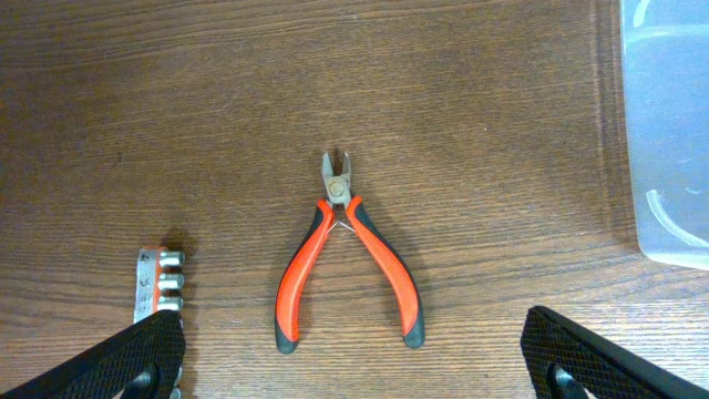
Q1. What's the approach-axis offset to the metal bit holder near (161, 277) from the fingertips?
A1. 8.7 centimeters.

Q2. How far would the fingers have to move in a straight line to touch the handle near (392, 265)?
A2. 8.8 centimeters.

Q3. In the photo, does the metal bit holder appear to the left of the hand? Reply YES or NO.
A3. YES.

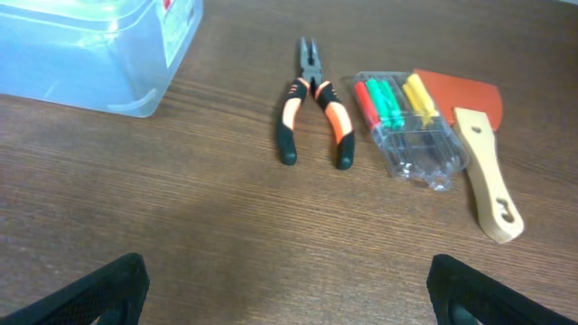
Q4. What's the approach-axis offset to the handle near (500, 220) from the fingertips?
A4. 11.0 centimeters.

Q5. In the photo, does the handle near (500, 220) appear to the left of the hand? Reply YES or NO.
A5. NO.

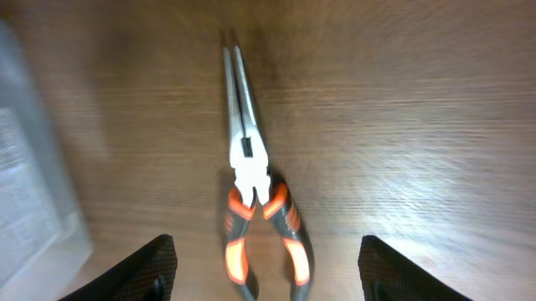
Q6. What's the approach-axis offset to the handle near (281, 214) from the fingertips?
A6. 4.8 centimeters.

